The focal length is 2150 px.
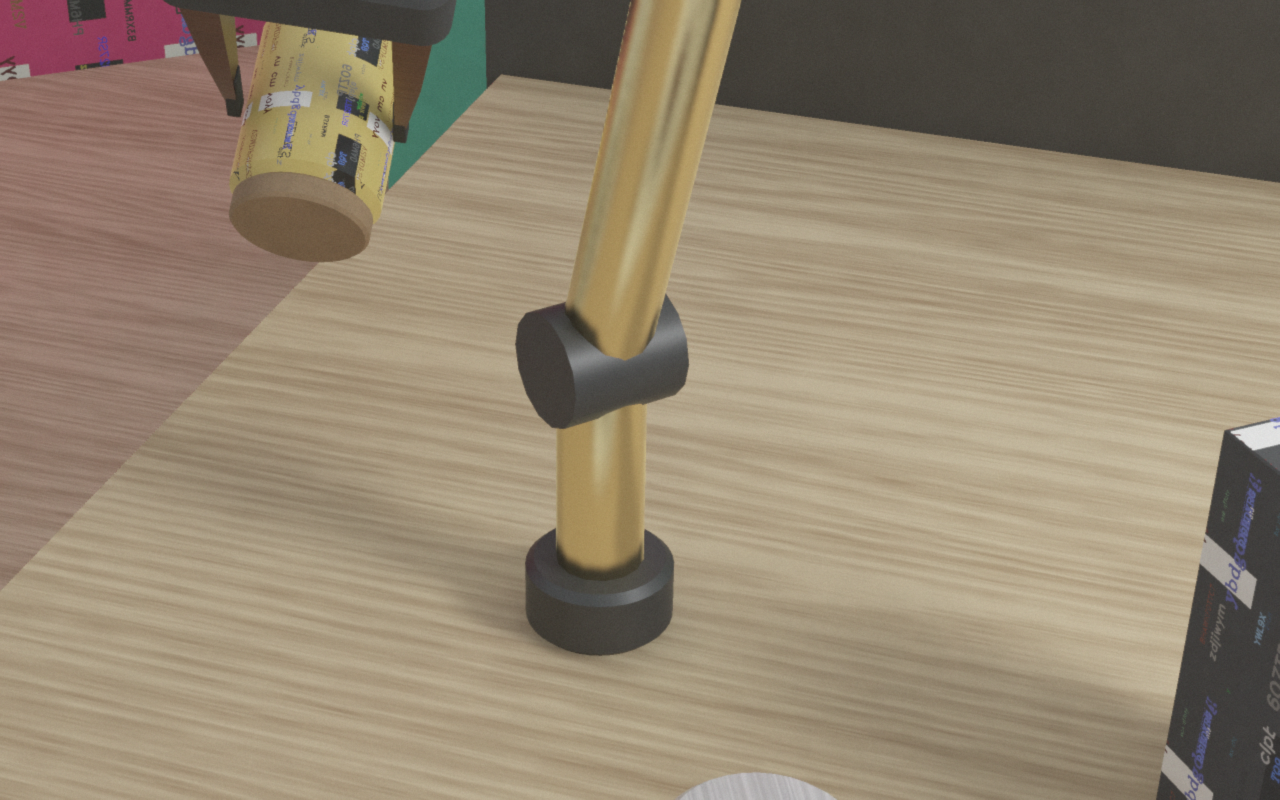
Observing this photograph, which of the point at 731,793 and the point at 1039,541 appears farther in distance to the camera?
the point at 1039,541

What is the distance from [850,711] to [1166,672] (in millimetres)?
152

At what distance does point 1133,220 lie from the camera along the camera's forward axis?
4.595ft

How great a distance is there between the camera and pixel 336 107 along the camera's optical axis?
3.739 ft

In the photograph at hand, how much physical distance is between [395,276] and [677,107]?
51.9cm

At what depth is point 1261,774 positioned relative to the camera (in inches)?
33.03

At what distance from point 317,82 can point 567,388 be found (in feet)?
1.011

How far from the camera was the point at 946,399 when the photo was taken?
3.943 feet

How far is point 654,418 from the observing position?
1179mm

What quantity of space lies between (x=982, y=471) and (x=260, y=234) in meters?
0.407

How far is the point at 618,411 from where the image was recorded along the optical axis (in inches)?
37.16

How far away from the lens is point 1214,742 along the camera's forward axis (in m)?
0.865

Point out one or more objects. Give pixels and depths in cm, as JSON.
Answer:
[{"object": "jar", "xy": [314, 144], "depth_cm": 112.8}]

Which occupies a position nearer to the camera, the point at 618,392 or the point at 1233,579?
the point at 1233,579

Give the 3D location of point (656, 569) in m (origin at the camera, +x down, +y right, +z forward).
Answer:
(0.079, 0.008, 0.997)

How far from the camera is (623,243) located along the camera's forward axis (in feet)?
2.876

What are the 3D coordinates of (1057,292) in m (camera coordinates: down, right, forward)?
(-0.066, 0.255, 1.313)

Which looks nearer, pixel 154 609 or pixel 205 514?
pixel 154 609
